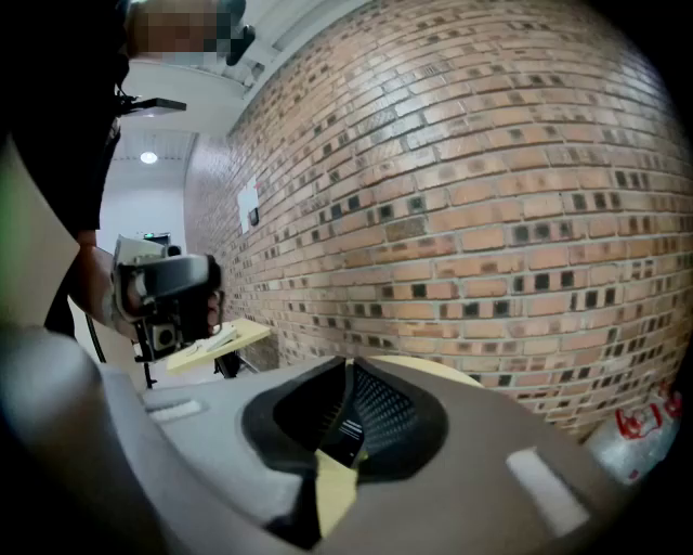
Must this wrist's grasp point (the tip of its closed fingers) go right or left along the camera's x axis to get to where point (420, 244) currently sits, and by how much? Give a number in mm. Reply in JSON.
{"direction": "right", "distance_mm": 204}

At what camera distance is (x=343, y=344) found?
2.175 feet

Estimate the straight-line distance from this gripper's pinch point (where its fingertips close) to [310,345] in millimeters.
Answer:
781

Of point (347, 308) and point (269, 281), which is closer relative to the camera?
point (347, 308)

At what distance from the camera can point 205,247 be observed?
6.016 feet

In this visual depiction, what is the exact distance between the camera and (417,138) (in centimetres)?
36.1

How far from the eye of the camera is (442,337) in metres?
0.43

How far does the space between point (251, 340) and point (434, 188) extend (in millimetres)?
1079

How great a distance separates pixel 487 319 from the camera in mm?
355

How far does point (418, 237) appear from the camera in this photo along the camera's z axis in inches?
16.87

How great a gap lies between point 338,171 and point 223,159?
1.47 metres

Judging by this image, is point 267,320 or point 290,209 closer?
point 290,209

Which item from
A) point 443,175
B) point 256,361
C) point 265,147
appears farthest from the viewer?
point 256,361

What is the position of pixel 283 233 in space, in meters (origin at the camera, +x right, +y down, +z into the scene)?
(-0.322, -0.209, 0.750)

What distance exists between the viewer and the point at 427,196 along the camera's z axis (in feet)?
1.28

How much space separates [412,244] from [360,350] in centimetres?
44.7

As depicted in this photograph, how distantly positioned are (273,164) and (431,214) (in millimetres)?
807

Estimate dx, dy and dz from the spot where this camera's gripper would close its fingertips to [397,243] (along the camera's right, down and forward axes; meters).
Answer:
(0.149, -0.150, 0.356)

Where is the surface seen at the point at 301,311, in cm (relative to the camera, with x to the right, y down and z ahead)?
(-23.5, 17.3, 77.9)

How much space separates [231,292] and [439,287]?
1704 millimetres

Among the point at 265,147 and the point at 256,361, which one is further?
the point at 256,361

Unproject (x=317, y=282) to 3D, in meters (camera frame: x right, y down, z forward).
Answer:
(-0.132, 0.025, 0.676)

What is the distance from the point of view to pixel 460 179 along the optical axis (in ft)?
1.09

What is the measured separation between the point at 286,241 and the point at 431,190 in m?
0.64

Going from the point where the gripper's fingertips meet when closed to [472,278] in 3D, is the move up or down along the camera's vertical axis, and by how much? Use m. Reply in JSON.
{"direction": "up", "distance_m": 0.049}

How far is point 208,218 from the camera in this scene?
1553 millimetres

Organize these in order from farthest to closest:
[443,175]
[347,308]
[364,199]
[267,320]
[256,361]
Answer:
[256,361] > [267,320] > [347,308] > [364,199] > [443,175]
